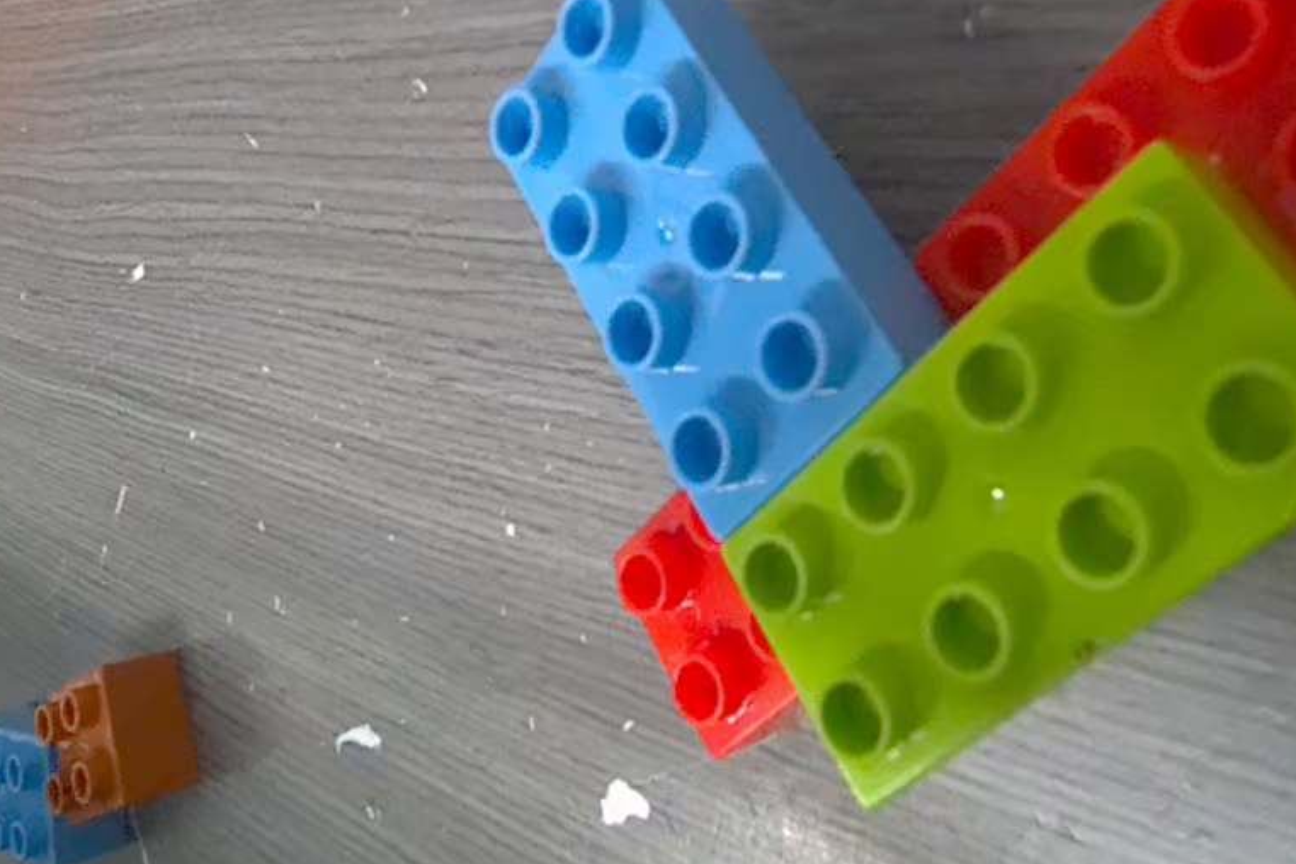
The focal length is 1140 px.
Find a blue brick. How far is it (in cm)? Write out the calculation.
Pixel: (752, 289)
Endpoints: (584, 304), (818, 137)
Span in pixels = sqrt((818 - 584)^2 + (304 - 137)^2) = 287 px
Actual span: about 3.6 cm
Distance = focal length * actual span / span in pixels = 1140 * 3.6 / 287 = 14.3 cm
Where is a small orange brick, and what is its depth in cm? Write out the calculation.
Pixel: (116, 721)
Endpoints: (54, 752), (187, 722)
Span in pixels = sqrt((187 - 54)^2 + (752 - 722)^2) = 136 px
Actual span: about 3.6 cm
Distance = focal length * actual span / span in pixels = 1140 * 3.6 / 136 = 30.2 cm
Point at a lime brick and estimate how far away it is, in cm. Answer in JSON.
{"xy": [1160, 397], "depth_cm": 10.1}
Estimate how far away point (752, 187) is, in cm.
13.0
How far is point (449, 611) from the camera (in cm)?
22.7
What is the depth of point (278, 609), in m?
0.266
